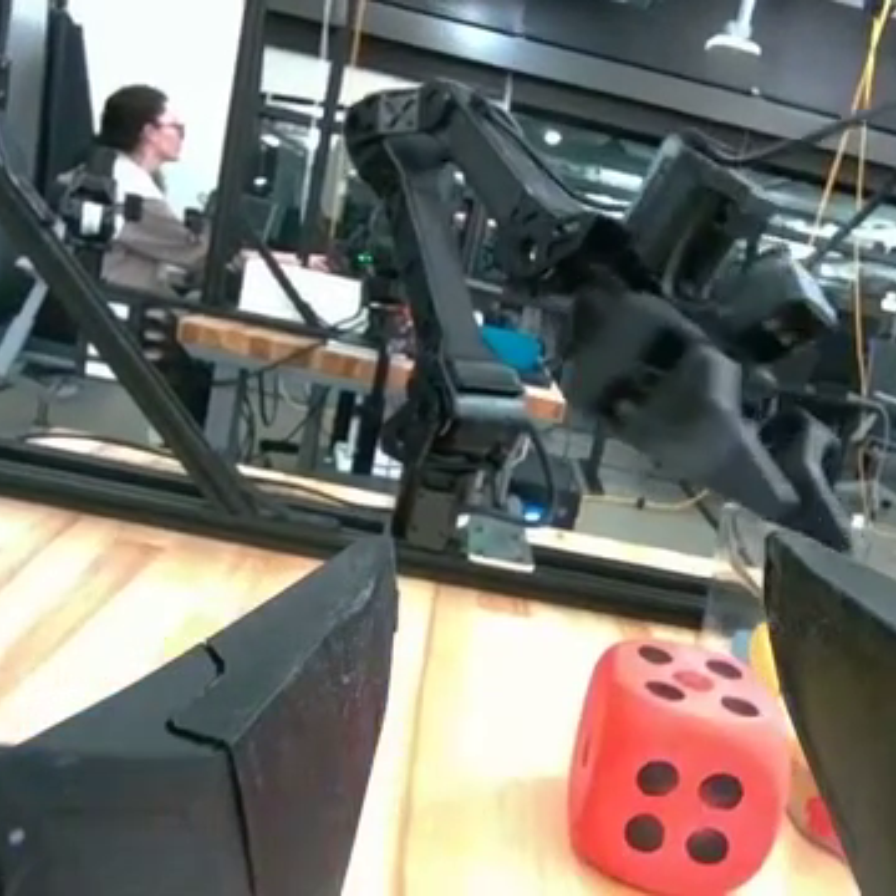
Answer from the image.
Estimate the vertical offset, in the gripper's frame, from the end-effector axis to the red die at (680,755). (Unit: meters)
Move the gripper 0.175 m down.
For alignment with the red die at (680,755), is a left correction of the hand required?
no
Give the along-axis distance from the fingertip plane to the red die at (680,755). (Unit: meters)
Something like 0.160 m.
